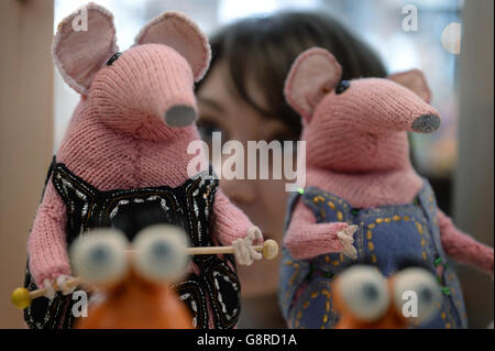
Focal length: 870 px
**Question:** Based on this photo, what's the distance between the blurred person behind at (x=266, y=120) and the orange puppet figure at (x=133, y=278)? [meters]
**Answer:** 0.283 m

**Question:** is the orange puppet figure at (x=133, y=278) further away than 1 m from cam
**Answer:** no

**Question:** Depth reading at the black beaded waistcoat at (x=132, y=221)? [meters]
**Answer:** 0.483 m

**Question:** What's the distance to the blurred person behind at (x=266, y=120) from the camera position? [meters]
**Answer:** 0.683 m

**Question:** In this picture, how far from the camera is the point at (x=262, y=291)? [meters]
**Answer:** 0.679 m

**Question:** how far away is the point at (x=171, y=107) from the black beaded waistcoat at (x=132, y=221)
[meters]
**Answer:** 0.076 m

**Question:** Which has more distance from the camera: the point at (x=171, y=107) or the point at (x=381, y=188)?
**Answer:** the point at (x=381, y=188)

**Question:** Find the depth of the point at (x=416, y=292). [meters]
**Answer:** 0.435 m

